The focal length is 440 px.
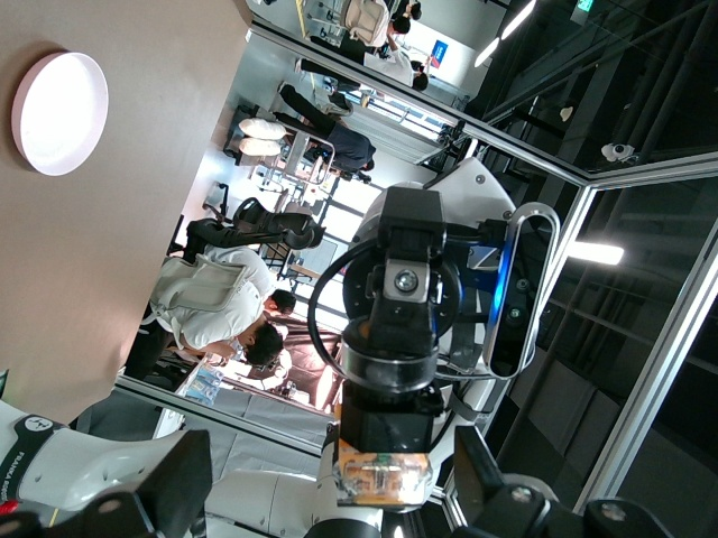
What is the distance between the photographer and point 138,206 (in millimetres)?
1053

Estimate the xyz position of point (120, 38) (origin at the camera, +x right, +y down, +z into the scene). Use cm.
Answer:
(-40.8, -39.7, 72.7)

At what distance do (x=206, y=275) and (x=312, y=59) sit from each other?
4.968 ft

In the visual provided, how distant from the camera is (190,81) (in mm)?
1048

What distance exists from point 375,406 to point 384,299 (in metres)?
0.085

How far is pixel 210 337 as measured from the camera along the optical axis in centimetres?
231.7

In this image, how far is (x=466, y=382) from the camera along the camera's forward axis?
481mm

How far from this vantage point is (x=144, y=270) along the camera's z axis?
4.106 feet

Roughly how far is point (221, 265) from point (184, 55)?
166.5 cm

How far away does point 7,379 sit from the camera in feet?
2.617

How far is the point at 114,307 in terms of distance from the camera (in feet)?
3.770

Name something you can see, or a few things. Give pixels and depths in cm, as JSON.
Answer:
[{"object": "white arm link", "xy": [28, 450], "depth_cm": 67.0}]

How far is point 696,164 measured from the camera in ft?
3.056

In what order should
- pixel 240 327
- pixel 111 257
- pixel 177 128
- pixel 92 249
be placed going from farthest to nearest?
pixel 240 327 → pixel 177 128 → pixel 111 257 → pixel 92 249

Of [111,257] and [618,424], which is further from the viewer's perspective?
[111,257]

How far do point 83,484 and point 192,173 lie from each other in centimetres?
91.8

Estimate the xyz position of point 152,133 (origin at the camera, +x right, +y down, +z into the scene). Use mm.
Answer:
(-473, -314, 969)

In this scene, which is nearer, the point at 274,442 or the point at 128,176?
the point at 128,176
